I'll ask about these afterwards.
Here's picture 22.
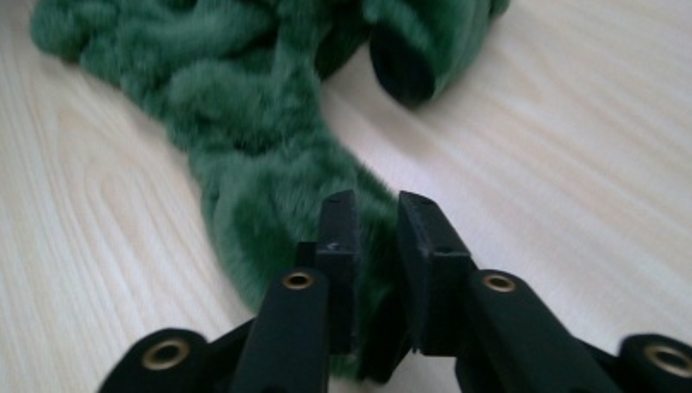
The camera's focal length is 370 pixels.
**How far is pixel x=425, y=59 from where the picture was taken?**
approximately 13.9 cm

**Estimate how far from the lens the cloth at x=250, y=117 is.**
approximately 13.4 cm

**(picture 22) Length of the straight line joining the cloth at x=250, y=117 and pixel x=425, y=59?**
approximately 6.8 cm

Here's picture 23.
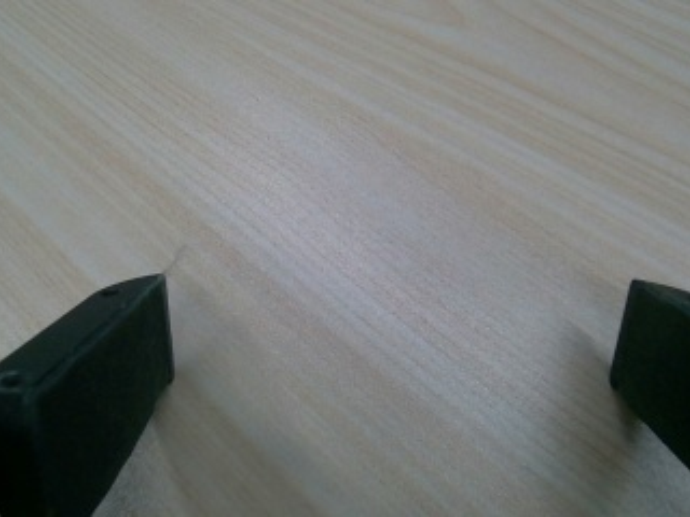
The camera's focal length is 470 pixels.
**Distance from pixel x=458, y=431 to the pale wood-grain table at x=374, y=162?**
approximately 6.9 cm

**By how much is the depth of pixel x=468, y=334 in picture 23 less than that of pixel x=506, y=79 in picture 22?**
6.9 cm

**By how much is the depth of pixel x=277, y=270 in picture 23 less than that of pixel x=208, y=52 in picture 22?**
4.2 cm

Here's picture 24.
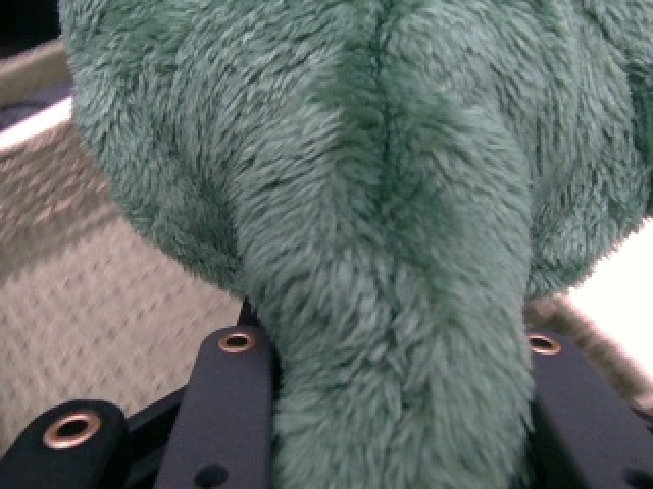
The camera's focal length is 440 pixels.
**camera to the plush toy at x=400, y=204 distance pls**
approximately 6.9 cm

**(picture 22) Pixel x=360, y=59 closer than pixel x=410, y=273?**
no

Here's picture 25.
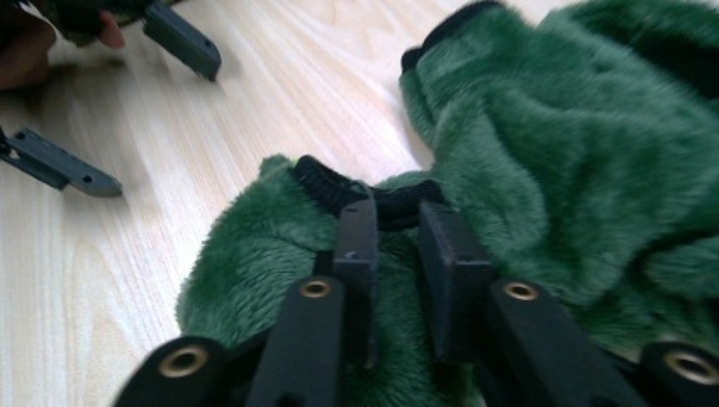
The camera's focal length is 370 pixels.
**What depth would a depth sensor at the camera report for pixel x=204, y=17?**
approximately 24.5 cm

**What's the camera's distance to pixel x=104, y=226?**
approximately 17.4 cm

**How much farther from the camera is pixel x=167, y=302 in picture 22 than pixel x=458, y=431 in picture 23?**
4.0 cm

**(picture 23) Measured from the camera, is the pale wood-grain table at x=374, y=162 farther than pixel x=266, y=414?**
yes

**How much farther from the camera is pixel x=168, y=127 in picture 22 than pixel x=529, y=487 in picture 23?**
6.6 cm

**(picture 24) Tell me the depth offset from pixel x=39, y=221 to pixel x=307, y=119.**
approximately -26.1 cm

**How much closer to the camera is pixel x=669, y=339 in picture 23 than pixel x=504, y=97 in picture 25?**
5.6 cm

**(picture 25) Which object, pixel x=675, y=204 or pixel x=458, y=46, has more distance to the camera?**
pixel x=458, y=46

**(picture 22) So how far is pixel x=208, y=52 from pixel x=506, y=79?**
approximately 13.2 cm

